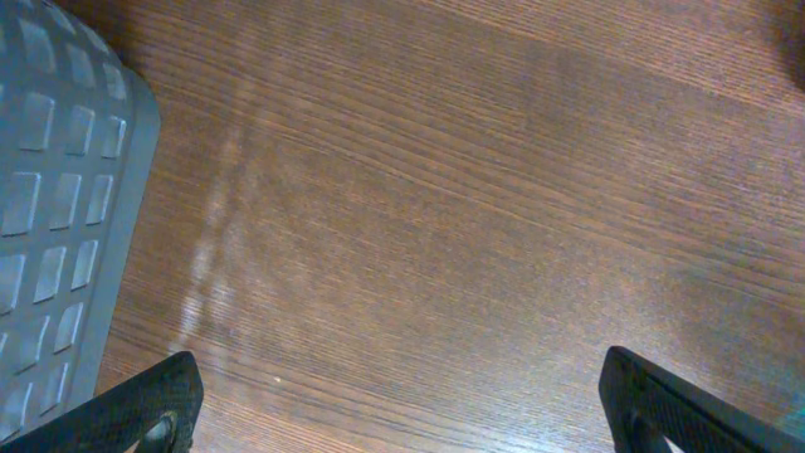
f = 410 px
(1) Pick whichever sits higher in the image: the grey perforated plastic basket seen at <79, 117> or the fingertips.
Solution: the grey perforated plastic basket seen at <79, 117>
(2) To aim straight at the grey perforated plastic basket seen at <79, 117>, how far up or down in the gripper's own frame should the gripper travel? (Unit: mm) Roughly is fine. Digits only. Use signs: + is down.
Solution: -36
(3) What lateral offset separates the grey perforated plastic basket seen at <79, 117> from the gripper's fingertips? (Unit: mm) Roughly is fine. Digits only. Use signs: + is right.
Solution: -147
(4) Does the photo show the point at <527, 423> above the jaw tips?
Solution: no
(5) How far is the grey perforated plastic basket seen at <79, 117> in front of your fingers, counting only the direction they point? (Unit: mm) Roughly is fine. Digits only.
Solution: 117
